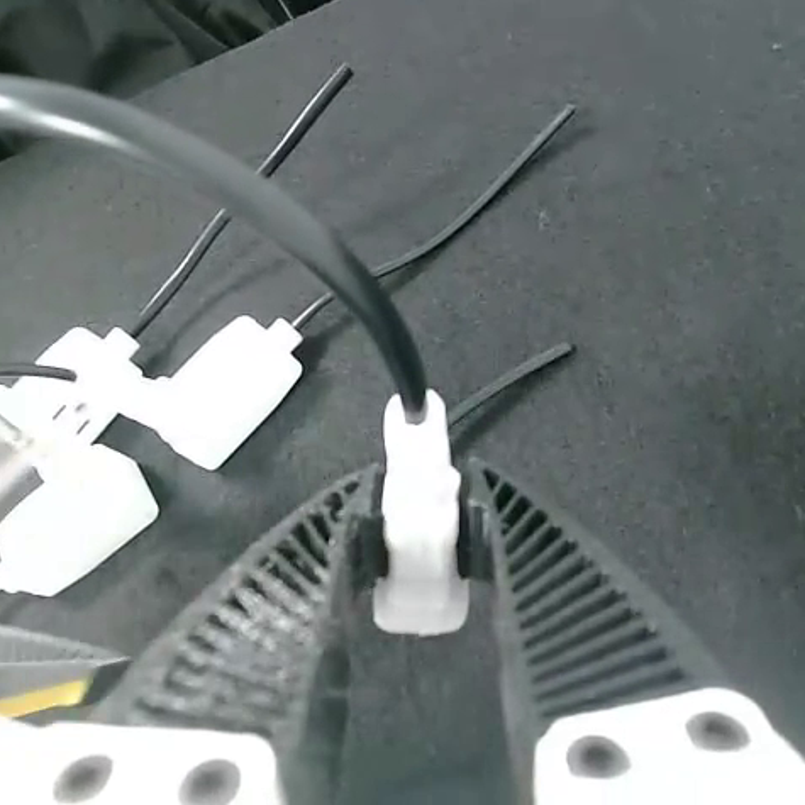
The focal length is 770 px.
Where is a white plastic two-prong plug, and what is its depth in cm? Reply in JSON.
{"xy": [416, 536], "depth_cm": 11.7}
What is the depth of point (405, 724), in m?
0.210
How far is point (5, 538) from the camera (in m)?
0.261
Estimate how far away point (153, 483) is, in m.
0.276
